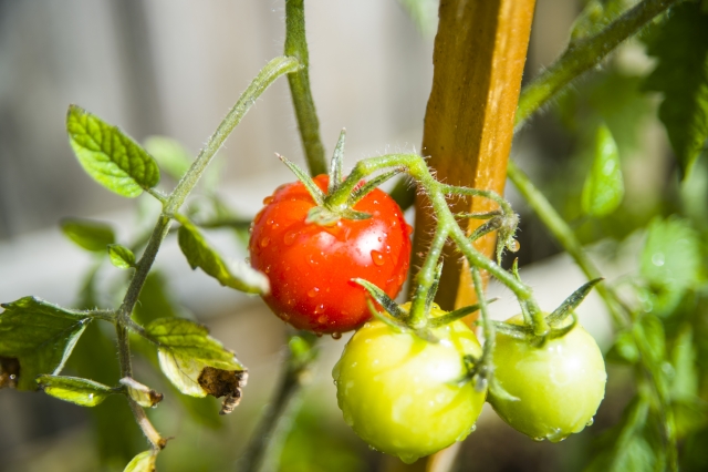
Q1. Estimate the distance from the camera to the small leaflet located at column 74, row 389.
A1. 238mm

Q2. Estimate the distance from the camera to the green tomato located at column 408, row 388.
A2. 225mm

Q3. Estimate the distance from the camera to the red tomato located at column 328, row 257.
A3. 245mm

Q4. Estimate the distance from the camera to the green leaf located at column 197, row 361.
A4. 243mm

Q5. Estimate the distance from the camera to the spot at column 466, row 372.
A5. 227mm

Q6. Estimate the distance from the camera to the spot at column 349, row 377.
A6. 233mm

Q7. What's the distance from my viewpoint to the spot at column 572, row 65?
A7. 282mm

